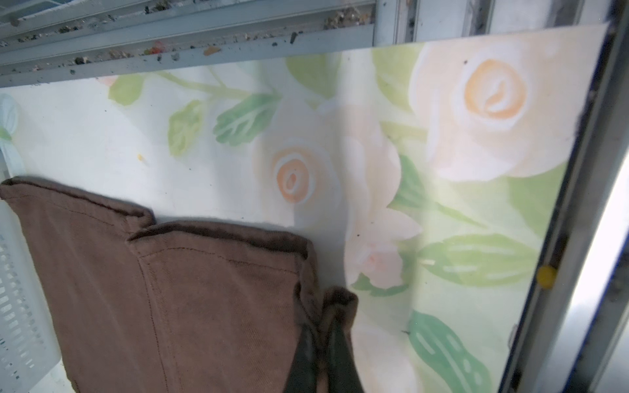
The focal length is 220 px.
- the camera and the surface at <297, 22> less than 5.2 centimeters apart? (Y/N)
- N
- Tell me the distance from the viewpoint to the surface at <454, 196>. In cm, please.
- The camera is 10.0 centimeters from the surface at <454, 196>.
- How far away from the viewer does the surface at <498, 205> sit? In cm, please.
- Depth: 9.5 centimeters.
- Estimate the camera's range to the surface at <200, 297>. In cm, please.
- I'd say 16.7 centimeters.
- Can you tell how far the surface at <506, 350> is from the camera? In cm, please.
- That's 10.8 centimeters.
